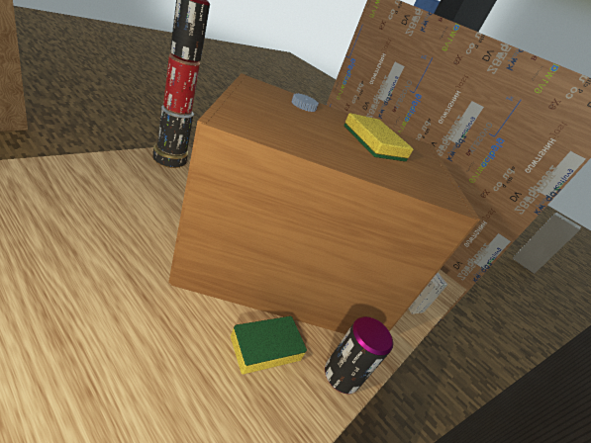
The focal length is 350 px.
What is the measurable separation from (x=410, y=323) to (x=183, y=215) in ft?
1.700

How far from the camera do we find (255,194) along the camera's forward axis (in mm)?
493

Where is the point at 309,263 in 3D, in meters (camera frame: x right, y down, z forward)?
(0.023, 0.069, 0.561)

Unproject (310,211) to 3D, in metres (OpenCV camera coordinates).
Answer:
(0.022, -0.015, 0.503)

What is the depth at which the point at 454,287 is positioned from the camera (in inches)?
35.39

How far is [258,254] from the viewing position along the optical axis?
0.558 meters

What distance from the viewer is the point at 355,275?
1.865ft

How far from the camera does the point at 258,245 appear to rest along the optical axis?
0.547 m

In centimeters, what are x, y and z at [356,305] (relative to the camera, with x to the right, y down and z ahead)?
(10.8, 14.8, 60.9)

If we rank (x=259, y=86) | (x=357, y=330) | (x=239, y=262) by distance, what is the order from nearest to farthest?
(x=357, y=330) → (x=239, y=262) → (x=259, y=86)

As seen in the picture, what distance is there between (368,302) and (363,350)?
0.119 meters

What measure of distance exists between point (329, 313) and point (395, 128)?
816mm

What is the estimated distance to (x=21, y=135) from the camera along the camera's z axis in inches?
77.12

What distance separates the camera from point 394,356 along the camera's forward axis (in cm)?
65.4

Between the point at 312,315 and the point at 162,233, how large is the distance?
34.2 cm

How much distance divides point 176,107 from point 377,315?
0.637m

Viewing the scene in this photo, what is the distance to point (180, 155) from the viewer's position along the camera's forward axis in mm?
892

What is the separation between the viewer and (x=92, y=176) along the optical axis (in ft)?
2.530

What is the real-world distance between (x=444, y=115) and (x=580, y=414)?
2.778 feet

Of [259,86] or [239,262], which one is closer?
[239,262]

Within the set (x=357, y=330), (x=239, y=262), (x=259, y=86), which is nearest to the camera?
(x=357, y=330)
